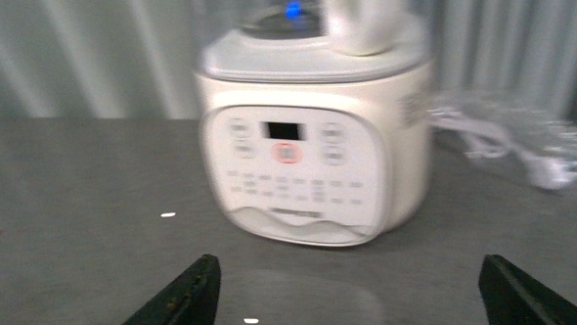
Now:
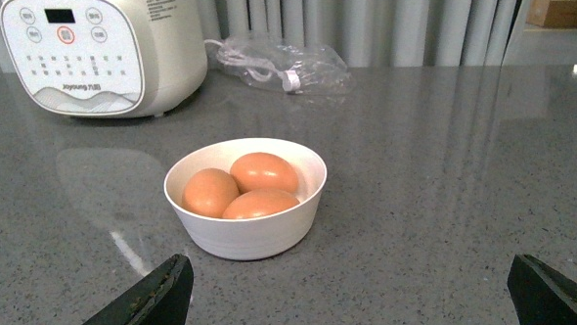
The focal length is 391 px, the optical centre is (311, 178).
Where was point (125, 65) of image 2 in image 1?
[362, 193]
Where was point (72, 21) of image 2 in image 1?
[301, 138]
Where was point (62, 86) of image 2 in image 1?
[269, 209]
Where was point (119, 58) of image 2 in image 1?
[356, 185]
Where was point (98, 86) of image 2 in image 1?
[318, 214]
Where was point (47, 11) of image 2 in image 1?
[269, 124]
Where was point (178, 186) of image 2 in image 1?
out of view
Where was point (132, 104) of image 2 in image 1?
[360, 237]
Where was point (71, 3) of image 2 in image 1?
[305, 116]
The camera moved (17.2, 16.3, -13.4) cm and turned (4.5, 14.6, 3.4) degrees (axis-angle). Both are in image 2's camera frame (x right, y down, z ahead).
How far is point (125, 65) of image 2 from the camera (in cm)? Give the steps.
Same point in image 1: (362, 193)
Lens distortion: small
With the camera's turn undone = (362, 193) rotated by (-4.5, -14.6, -3.4) degrees = (264, 224)
Parallax in y = 224 - 65 = 159 px
Pixels from centre = 224 - 178 = 46 px
Depth = (focal length · move down - pixels from centre · move ahead) / parallax = (391 · 16.3 - 46 · (-13.4)) / 159 = (6373.3 - (-616.4)) / 159 = 6989.7 / 159 = 44.0 cm
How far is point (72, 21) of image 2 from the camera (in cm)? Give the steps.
Same point in image 1: (301, 138)
Lens distortion: small
With the camera's turn undone = (301, 138) rotated by (-4.5, -14.6, -3.4) degrees = (197, 172)
Parallax in y = 172 - 21 = 151 px
Pixels from centre = 172 - 178 = -6 px
Depth = (focal length · move down - pixels from centre · move ahead) / parallax = (391 · 16.3 - (-6) · (-13.4)) / 151 = (6373.3 - 80.4) / 151 = 6292.9 / 151 = 41.7 cm
